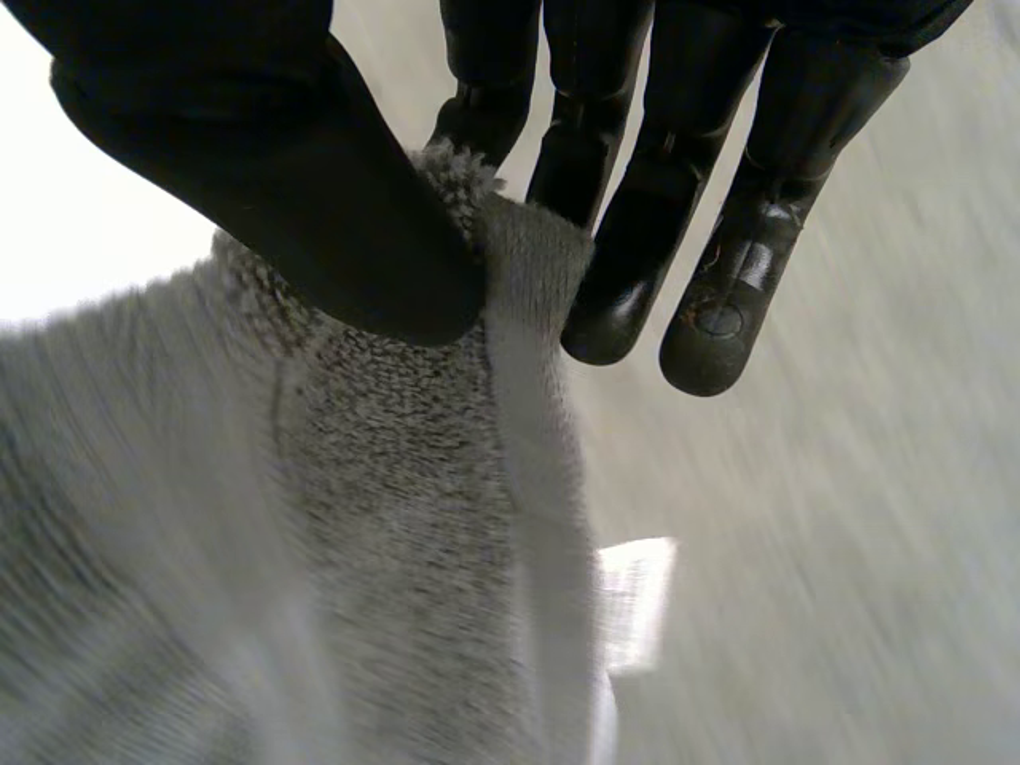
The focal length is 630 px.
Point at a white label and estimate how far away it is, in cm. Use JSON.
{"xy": [635, 603], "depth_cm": 61.2}
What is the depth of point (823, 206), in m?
0.53
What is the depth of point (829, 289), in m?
0.53
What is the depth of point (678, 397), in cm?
57.9
